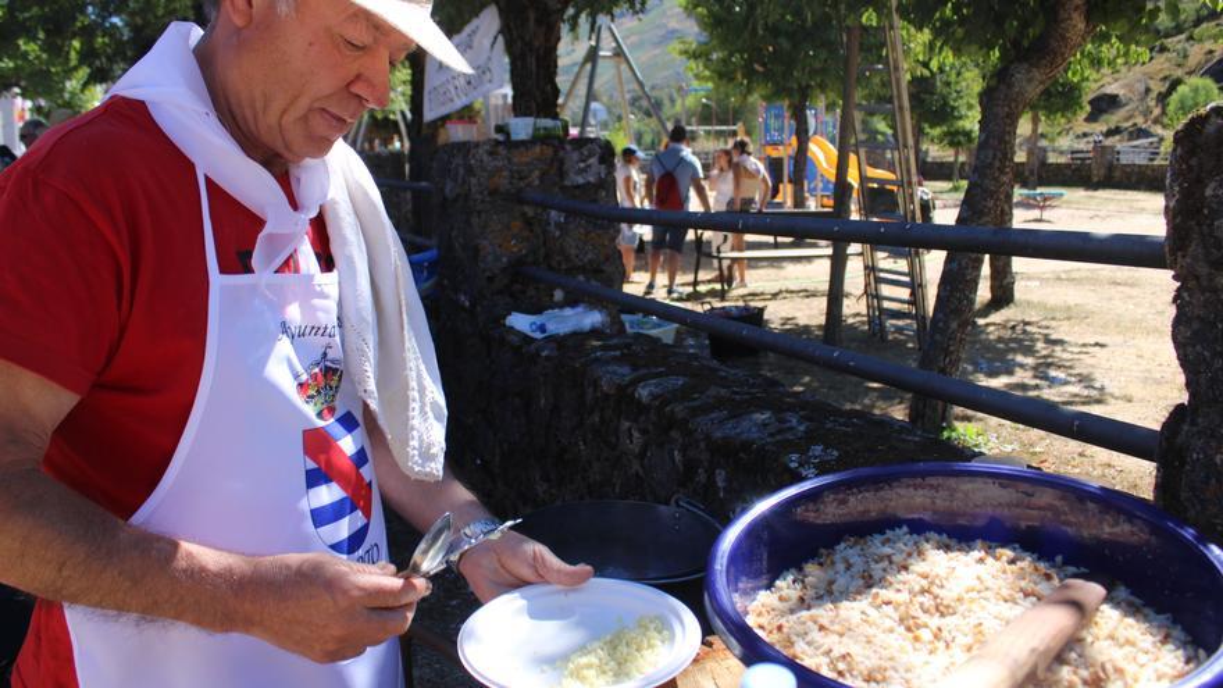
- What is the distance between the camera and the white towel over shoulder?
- approx. 1.72 meters
